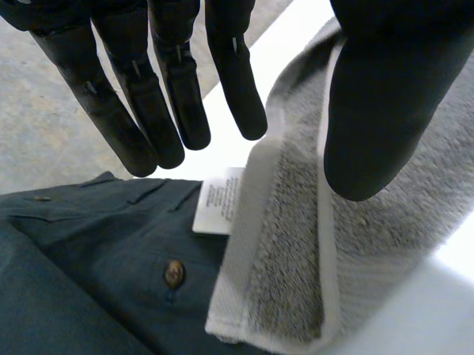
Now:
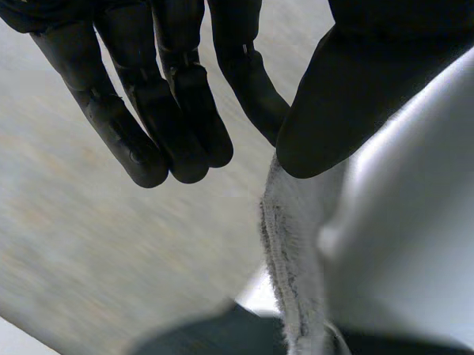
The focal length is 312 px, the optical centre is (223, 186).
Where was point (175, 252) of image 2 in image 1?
[51, 126]
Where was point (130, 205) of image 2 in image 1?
out of view
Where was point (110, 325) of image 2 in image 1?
out of view
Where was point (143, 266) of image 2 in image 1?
[11, 138]
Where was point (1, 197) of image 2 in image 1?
out of view
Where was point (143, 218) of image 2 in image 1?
[7, 80]
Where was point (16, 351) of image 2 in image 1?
out of view
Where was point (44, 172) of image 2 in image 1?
out of view
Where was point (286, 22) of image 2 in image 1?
out of view
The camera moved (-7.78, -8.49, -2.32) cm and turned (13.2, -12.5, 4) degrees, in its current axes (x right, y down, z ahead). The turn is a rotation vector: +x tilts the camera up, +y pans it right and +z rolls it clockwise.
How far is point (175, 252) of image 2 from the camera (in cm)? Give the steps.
In image 1: (51, 126)
Lens distortion: small
With the camera's turn undone = (51, 126) rotated by (-13.2, 12.5, -4) degrees = (132, 210)
Shift in x = 132 − 175 = -43 px
Pixels from centre = 132 − 223 = -91 px
Depth = (focal length × move right − pixels from centre × move ahead) ÷ shift = (312 × (-7.78) − (-91) × (-2.32)) ÷ (-43) = (-2427.36 − 211.12) ÷ (-43) = -2638.48 ÷ (-43) = 61.4 cm
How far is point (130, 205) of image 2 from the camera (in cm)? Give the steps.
In image 1: out of view, so can't triangulate
Estimated depth ≈ 57.9 cm
